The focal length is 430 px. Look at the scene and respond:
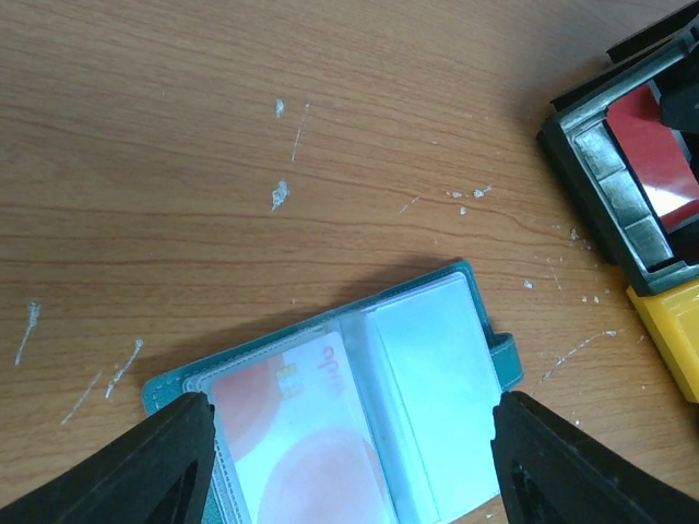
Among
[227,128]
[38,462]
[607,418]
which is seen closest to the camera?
[38,462]

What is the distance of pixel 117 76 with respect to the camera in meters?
0.152

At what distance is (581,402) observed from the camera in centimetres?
24.9

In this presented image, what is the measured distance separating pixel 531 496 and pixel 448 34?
23.5 centimetres

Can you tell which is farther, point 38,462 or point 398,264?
point 398,264

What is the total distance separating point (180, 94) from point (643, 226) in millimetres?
253

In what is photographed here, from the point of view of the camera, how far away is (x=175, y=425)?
7.8cm

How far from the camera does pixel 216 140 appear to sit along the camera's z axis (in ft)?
0.546

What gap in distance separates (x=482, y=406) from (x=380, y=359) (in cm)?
5.3

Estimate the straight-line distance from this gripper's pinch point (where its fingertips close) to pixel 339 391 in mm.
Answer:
71

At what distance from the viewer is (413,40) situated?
22.5 cm

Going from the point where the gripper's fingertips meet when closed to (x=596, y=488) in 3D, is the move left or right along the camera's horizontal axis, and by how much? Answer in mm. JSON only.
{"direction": "right", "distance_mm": 33}

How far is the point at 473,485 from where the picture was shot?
180mm

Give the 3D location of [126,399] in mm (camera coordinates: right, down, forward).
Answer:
(-72, 45, 140)

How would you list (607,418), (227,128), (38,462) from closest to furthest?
(38,462), (227,128), (607,418)

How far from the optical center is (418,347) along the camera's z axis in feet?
0.584

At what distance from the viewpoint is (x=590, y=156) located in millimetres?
242

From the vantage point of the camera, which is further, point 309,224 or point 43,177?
point 309,224

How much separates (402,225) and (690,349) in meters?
0.201

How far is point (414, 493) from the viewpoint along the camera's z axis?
0.171m

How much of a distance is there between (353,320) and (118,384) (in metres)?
0.086

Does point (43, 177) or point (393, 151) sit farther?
point (393, 151)

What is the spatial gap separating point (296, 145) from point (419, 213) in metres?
0.069

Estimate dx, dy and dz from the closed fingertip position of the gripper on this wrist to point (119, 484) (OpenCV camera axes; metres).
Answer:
(-0.034, -0.003, -0.034)

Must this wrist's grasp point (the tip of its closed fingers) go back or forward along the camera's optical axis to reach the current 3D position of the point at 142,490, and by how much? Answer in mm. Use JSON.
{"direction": "back", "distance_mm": 28}

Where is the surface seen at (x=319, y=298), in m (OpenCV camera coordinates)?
(-0.011, 0.015, 0.178)

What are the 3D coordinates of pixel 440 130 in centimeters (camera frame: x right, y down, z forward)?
(5.0, -7.0, 22.5)
